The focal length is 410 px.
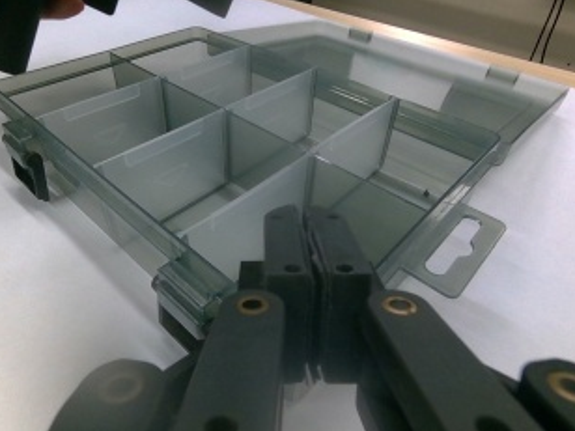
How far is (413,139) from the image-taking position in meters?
0.192

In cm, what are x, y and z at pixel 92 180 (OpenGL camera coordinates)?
(-6.8, 1.2, -13.8)

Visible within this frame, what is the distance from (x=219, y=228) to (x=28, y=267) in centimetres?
8.7

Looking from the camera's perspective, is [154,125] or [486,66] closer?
[154,125]

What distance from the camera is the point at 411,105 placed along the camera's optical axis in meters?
0.185

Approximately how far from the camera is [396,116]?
192mm

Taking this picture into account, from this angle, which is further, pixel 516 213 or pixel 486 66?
pixel 486 66

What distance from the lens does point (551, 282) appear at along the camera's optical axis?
0.166 m

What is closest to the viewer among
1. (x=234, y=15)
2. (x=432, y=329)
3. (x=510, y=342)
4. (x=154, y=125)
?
(x=432, y=329)

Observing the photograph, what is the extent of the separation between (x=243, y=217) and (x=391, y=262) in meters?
0.050

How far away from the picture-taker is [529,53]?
4.191ft

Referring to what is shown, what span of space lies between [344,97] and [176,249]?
0.435 feet

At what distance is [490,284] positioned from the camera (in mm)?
164

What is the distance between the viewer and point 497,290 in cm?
16.2

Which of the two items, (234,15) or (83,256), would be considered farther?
(234,15)

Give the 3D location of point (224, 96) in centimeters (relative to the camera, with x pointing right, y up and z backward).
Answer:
(-3.7, 7.0, -23.7)

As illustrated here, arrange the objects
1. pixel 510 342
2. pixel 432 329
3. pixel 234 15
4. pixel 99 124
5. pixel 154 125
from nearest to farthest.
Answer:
pixel 432 329
pixel 510 342
pixel 99 124
pixel 154 125
pixel 234 15

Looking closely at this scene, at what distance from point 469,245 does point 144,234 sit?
0.439 feet

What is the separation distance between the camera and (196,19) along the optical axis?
0.400 meters

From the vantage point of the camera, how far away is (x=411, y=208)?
5.49 inches

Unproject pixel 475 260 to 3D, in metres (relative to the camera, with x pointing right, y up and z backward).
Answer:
(0.056, -0.014, -0.125)

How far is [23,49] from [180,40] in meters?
0.091

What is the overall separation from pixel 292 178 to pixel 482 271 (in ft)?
0.289
